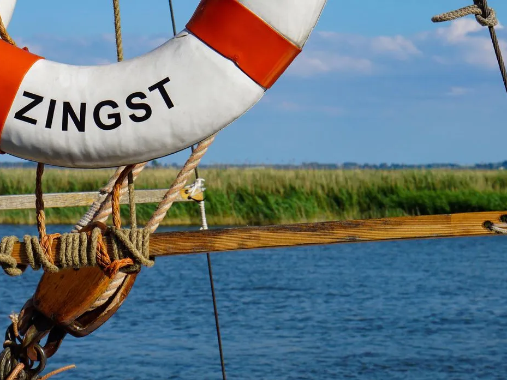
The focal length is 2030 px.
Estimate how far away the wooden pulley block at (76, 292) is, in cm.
350.3
